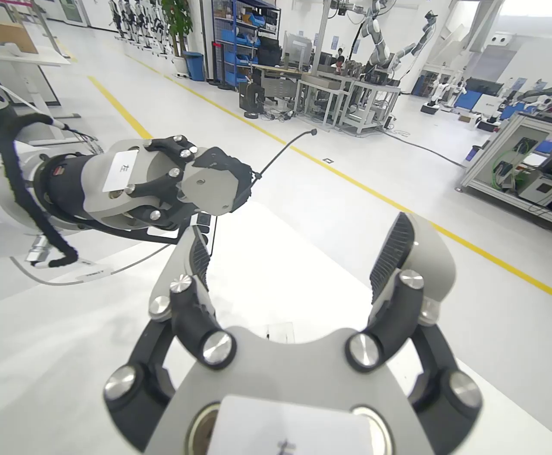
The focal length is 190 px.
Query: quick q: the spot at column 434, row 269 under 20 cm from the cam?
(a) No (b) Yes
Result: b
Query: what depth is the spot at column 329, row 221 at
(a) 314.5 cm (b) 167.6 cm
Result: b
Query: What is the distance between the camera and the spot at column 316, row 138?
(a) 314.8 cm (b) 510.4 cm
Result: a
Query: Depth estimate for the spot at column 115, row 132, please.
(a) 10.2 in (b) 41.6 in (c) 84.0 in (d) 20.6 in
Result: c
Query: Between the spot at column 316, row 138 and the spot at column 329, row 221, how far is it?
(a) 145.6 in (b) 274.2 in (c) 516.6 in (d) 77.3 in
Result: d
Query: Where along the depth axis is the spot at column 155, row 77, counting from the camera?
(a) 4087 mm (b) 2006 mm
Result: a
